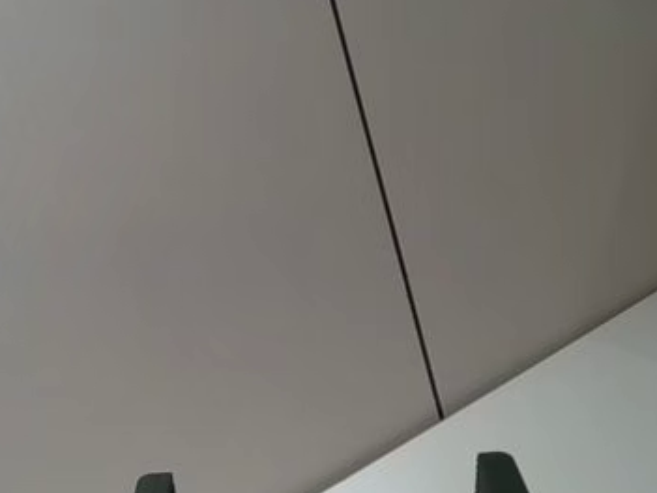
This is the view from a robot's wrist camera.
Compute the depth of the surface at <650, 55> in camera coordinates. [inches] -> About 26.2 inches.
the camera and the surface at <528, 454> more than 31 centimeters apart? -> Yes.
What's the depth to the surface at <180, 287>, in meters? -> 0.490 meters, roughly.
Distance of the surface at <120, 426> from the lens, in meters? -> About 0.483 meters from the camera.
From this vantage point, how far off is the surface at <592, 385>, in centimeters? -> It's about 59.8 centimeters away.
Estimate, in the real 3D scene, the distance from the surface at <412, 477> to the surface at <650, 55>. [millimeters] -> Roughly 424 millimeters in a straight line.
